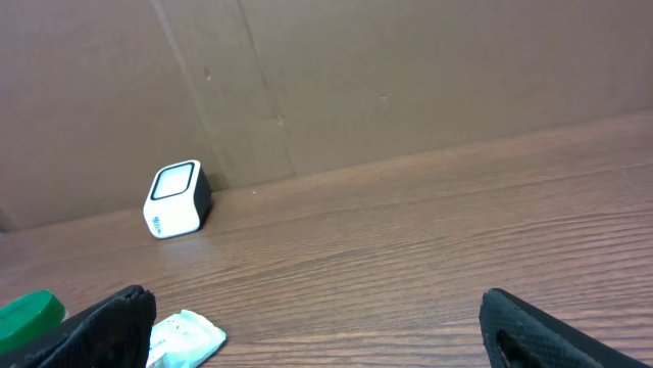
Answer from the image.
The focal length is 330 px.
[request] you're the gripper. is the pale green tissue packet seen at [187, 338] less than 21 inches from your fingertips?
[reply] Yep.
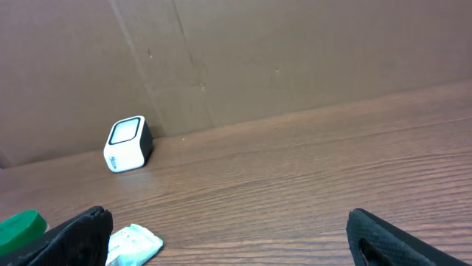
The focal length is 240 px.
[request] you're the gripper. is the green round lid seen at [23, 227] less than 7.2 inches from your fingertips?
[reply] Nope.
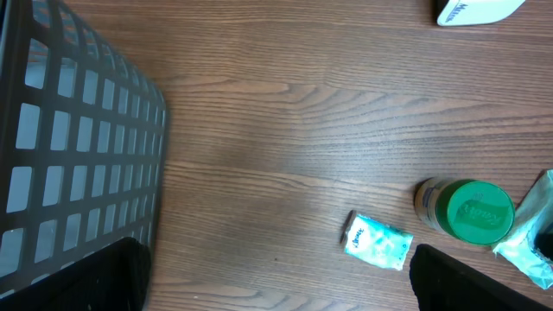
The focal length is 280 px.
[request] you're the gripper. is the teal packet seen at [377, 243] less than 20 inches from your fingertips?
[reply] Yep.
